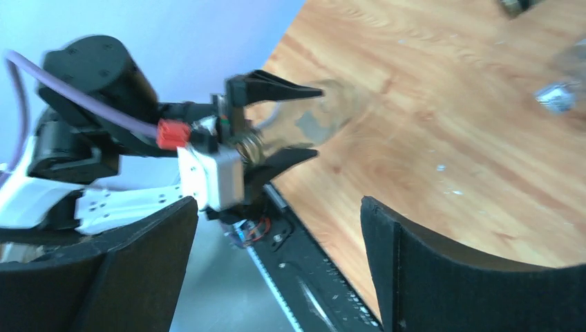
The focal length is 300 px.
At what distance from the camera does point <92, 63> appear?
8.7 in
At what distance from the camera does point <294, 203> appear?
22.8 in
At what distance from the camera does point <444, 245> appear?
3.3 in
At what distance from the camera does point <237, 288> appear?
24.4 in
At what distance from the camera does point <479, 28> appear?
17.1 in
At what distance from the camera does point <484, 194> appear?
15.2 in
